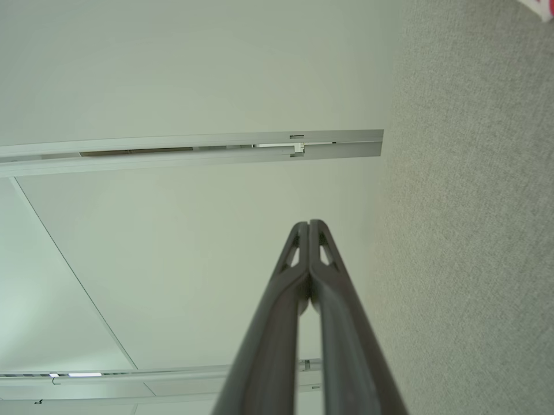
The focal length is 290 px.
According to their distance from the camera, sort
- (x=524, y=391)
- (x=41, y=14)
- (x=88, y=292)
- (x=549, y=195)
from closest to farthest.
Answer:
1. (x=549, y=195)
2. (x=524, y=391)
3. (x=41, y=14)
4. (x=88, y=292)

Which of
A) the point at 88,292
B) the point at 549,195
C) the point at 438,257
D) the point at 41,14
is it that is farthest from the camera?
the point at 88,292

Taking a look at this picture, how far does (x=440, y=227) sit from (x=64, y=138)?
34.54 inches

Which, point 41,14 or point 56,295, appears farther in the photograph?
point 56,295

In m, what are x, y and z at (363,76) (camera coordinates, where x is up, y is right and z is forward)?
(0.304, 0.199, 0.638)

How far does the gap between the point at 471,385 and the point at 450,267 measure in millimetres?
90

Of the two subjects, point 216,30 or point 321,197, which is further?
point 321,197

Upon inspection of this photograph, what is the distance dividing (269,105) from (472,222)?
57.6 centimetres

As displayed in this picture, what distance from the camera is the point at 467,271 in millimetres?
200

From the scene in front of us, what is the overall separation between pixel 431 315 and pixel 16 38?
3.074 ft

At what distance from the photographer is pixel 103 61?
0.65 metres

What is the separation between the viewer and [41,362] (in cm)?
129.6

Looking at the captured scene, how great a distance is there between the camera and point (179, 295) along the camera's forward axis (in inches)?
42.02

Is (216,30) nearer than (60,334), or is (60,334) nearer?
(216,30)

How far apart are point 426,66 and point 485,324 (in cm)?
22.0

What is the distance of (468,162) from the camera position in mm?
192

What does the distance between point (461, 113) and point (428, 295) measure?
16.6cm

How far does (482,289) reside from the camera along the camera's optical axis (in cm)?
18.5

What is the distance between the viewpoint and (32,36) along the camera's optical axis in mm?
626

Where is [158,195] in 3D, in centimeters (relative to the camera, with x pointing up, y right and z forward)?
(3.5, -33.6, 84.0)

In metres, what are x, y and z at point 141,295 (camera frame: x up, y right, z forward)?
(-0.324, -0.494, 1.077)

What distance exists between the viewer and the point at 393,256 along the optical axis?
1.128 feet

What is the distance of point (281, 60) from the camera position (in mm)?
628
